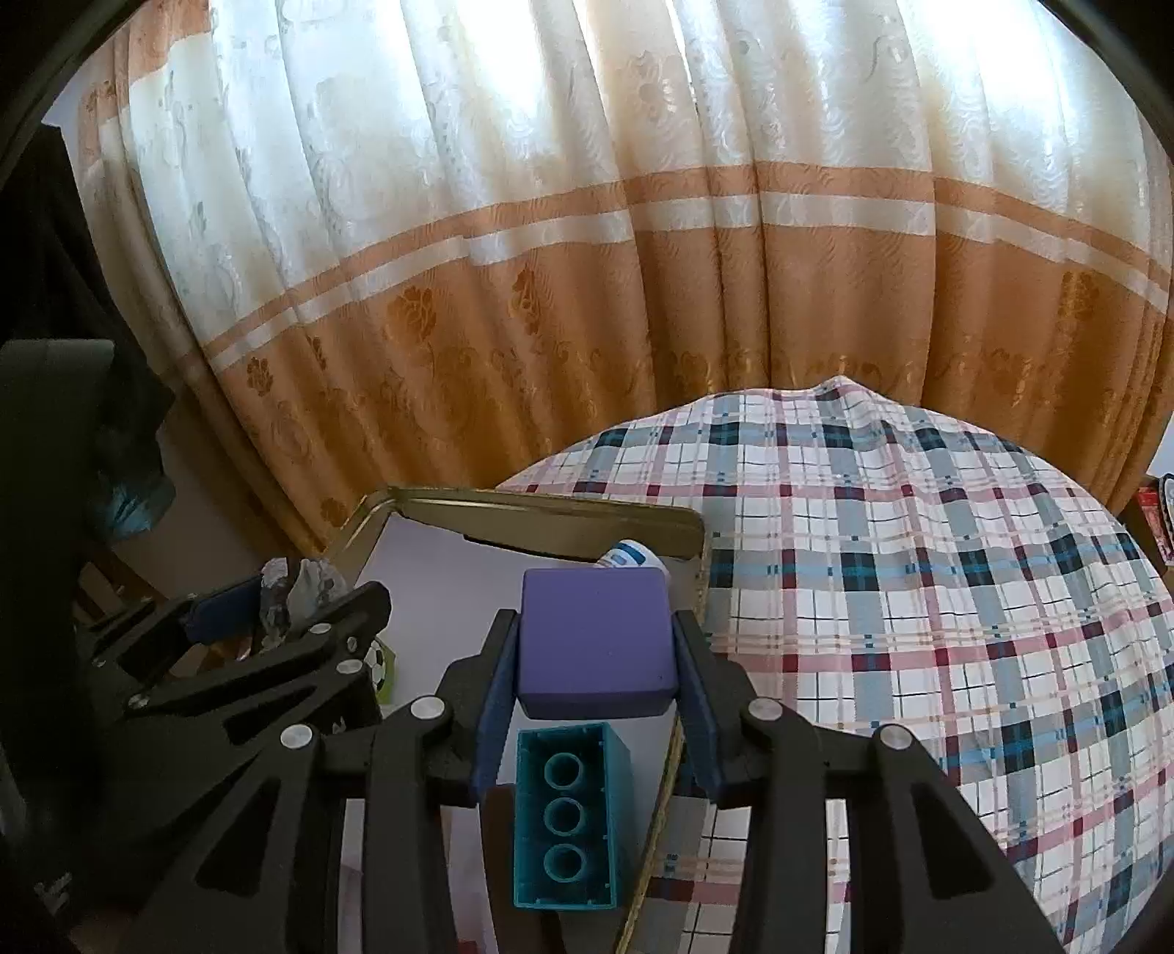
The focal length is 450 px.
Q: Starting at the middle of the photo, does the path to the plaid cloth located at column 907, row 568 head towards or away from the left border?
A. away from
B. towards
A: A
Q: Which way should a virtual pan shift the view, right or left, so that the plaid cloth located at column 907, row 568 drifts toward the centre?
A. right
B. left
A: A
